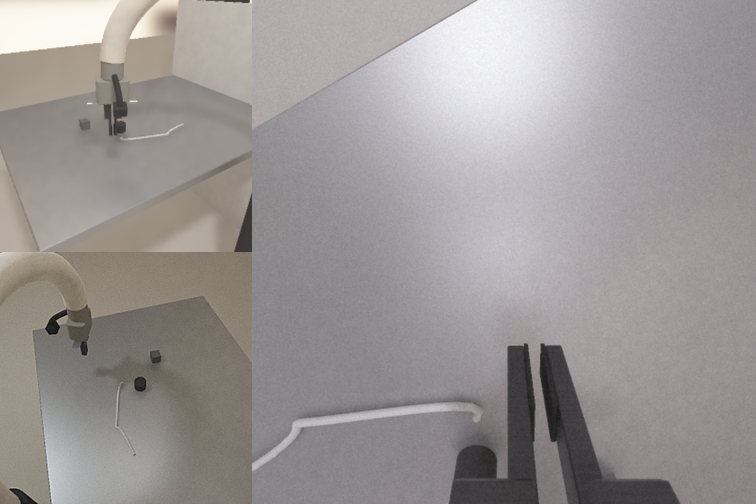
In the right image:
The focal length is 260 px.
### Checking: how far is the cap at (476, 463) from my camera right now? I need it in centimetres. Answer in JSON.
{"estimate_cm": 21.5}

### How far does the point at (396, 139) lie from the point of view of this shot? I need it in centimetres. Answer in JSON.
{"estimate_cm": 16.5}

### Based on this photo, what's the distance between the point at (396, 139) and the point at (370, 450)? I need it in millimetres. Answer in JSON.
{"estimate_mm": 262}

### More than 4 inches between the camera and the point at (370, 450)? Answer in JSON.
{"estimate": true}

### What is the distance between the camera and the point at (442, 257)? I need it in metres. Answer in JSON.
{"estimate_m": 0.185}

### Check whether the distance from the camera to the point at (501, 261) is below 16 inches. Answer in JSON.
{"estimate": true}

